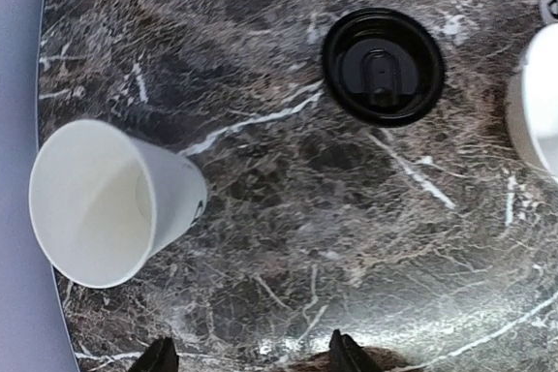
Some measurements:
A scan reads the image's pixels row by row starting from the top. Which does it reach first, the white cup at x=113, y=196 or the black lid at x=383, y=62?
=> The black lid
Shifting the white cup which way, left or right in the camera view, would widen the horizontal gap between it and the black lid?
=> Left
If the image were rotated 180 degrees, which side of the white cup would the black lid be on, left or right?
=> Left
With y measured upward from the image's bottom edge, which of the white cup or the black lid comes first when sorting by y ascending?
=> The white cup
